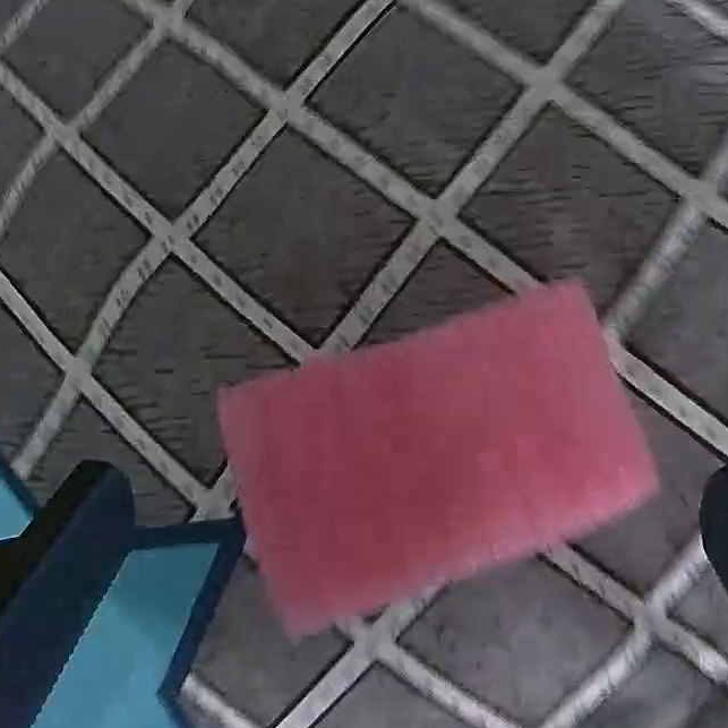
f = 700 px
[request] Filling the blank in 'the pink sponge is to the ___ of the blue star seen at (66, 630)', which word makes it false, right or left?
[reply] left
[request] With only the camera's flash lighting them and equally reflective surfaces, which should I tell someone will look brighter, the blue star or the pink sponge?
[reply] the blue star
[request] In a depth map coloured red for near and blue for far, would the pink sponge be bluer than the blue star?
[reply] yes
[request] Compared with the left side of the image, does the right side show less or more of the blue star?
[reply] less
